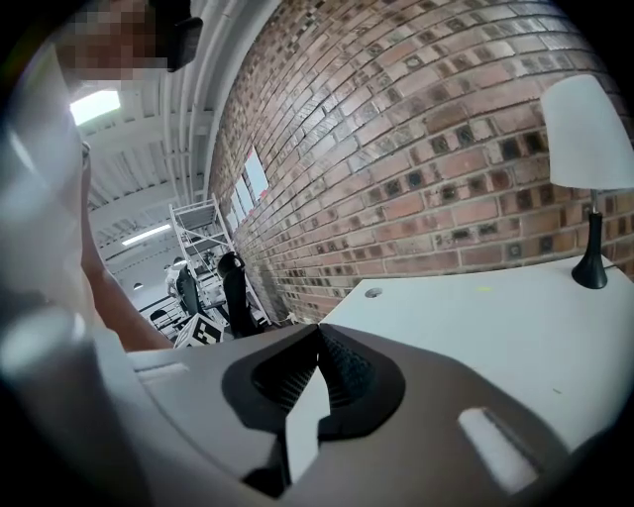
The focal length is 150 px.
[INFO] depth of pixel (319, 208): 0.62 m
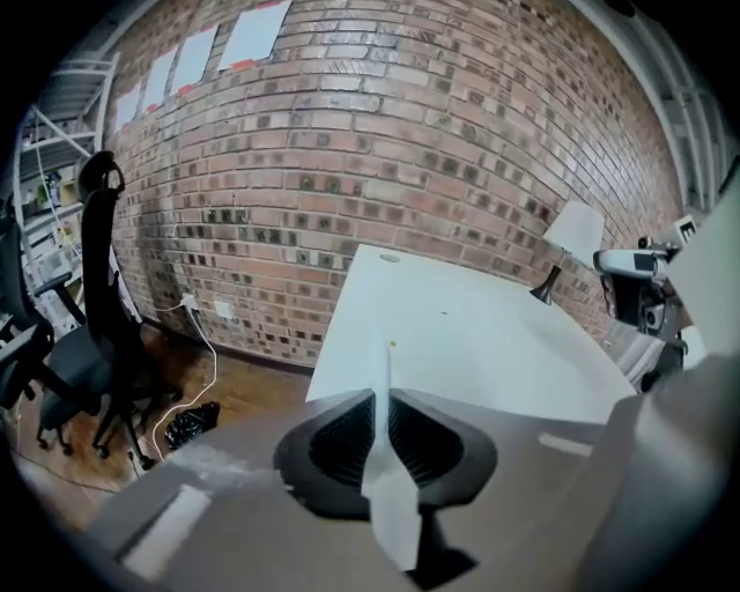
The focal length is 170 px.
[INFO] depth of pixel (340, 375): 0.15 m
